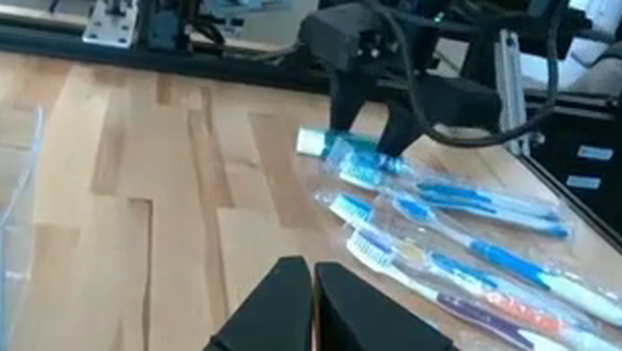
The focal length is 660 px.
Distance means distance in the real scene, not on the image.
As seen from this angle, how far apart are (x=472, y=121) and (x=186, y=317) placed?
25.8cm

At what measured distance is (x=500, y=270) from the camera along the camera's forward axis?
1.550 feet

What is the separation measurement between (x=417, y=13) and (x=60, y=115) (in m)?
0.308

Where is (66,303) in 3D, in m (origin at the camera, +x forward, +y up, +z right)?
(0.341, -0.068, -0.131)

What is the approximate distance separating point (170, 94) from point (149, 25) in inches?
3.38

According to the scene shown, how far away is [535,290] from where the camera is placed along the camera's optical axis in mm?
455

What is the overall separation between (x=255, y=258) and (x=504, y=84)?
43.3 centimetres

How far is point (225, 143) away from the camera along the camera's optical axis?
1.893 feet

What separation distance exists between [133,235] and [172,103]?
0.251 metres

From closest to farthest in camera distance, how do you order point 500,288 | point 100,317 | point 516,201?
point 100,317, point 500,288, point 516,201

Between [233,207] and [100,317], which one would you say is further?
[233,207]

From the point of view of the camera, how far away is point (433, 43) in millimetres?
507

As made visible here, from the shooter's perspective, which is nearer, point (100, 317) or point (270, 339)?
point (270, 339)

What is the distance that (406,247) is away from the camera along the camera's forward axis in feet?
1.528

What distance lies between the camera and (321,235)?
467 millimetres

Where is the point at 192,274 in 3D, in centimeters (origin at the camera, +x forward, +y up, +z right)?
(39.2, -5.9, -7.1)

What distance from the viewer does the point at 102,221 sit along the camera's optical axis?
420 millimetres

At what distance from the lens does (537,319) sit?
420mm

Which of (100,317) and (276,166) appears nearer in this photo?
(100,317)

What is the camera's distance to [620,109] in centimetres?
87.0

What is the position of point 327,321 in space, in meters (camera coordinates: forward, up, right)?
(0.091, -0.020, 0.002)

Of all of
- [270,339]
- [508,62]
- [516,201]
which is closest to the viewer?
[270,339]

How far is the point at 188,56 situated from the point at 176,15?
5.1 centimetres
